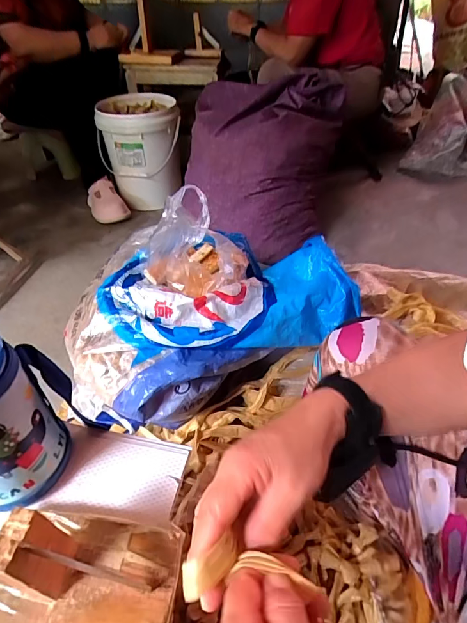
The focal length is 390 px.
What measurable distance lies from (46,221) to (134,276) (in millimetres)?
878

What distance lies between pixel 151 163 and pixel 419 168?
120.3cm

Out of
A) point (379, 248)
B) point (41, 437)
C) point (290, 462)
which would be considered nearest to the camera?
point (290, 462)

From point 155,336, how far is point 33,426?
13.47 inches

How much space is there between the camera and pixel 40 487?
0.340 m

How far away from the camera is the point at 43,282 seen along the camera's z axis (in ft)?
3.816

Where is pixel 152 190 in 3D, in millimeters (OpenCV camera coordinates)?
(-289, -434, 1391)

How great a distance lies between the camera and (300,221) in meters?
1.244

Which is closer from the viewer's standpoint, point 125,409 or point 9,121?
point 125,409

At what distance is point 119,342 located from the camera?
2.191ft

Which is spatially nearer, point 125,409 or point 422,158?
point 125,409

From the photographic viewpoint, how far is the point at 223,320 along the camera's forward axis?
710 millimetres

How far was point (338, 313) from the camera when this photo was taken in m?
0.733

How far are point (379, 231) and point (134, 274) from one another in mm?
1010

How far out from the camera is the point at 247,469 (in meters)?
0.254

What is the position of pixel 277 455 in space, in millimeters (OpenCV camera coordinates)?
(30, 97, 262)

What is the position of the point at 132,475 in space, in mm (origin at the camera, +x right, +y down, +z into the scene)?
(-96, 155, 367)

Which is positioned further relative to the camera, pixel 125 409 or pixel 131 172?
pixel 131 172

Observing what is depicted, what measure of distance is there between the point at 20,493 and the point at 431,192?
5.800ft

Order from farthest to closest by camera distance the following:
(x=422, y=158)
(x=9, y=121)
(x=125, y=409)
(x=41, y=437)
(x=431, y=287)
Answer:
(x=422, y=158)
(x=9, y=121)
(x=431, y=287)
(x=125, y=409)
(x=41, y=437)

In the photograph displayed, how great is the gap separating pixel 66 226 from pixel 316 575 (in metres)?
1.343

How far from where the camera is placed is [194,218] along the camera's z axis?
0.690 metres

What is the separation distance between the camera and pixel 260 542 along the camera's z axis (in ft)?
0.827
